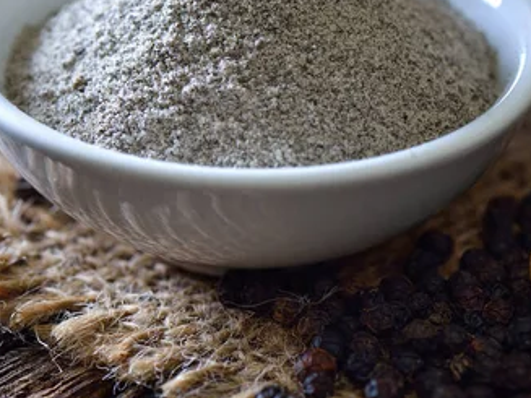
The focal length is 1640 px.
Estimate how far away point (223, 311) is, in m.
0.26
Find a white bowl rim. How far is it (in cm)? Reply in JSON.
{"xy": [254, 177], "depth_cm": 23.3}
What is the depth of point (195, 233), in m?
0.24
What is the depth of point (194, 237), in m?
0.24
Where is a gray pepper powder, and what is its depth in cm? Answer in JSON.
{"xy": [250, 49], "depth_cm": 25.4}
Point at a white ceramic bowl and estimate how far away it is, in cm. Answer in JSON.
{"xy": [246, 195], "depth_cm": 23.4}
